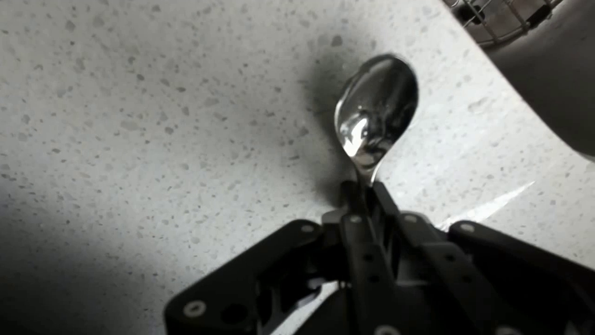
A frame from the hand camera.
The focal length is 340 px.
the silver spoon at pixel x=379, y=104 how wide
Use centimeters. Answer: 2.9
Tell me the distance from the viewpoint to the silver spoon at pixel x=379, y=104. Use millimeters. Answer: 133
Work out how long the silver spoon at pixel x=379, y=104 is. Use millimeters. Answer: 43
